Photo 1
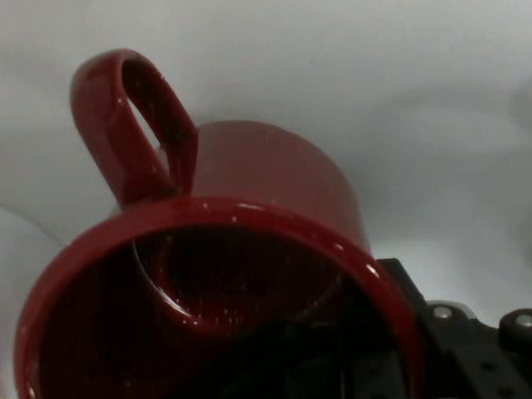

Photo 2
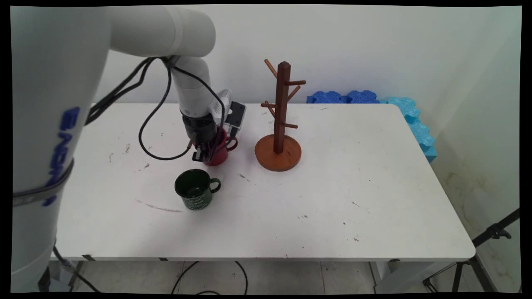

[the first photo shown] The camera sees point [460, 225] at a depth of 25cm.
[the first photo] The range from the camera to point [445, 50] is 22cm.
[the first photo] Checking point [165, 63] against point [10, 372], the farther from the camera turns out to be point [165, 63].
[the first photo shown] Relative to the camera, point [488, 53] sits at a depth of 22cm.
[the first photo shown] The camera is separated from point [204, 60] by 23cm.
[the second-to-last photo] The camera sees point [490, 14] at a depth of 22cm.
